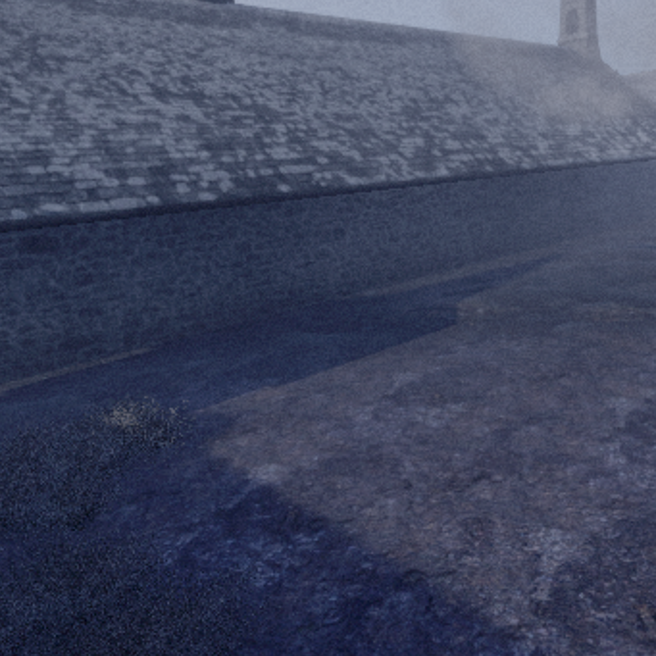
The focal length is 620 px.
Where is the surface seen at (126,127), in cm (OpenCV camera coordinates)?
(-453, -461, 1418)

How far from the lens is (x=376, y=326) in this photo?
13.3m

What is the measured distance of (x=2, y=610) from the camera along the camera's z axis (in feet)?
16.9

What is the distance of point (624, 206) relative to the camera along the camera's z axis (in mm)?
25066

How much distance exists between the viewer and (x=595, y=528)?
221 inches

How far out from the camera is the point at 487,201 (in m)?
19.5

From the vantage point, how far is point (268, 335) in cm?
1341

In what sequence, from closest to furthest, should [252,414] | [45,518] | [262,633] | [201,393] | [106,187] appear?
[262,633], [45,518], [252,414], [201,393], [106,187]

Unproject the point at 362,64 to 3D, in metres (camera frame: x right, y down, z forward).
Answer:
(1.26, -9.51, 21.17)

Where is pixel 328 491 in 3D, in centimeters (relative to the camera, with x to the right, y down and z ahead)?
(4, 171, 688)

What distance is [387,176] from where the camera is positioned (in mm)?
16826

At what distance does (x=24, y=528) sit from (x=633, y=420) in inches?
274

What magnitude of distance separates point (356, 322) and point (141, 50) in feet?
31.9

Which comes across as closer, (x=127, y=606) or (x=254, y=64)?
(x=127, y=606)

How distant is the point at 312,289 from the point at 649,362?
8647 millimetres

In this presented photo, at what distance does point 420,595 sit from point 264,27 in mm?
19906

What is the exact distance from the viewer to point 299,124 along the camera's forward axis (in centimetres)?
1698

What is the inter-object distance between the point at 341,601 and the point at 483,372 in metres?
5.37

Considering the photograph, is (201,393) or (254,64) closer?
(201,393)

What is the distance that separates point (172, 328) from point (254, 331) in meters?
1.75

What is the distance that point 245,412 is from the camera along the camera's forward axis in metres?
9.34

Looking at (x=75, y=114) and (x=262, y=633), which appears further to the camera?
(x=75, y=114)

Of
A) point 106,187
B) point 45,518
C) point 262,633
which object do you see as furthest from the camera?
point 106,187
